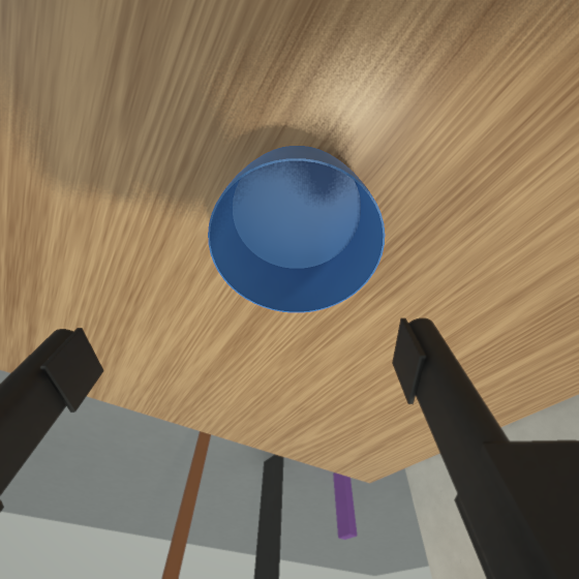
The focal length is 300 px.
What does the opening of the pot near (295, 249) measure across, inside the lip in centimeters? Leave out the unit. 9.9
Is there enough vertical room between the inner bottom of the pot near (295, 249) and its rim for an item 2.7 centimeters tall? Yes
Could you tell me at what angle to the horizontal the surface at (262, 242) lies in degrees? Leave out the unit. 0
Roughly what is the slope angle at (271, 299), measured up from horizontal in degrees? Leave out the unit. 86
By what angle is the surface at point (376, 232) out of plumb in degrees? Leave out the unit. 5
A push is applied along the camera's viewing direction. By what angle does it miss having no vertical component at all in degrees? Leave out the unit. 51
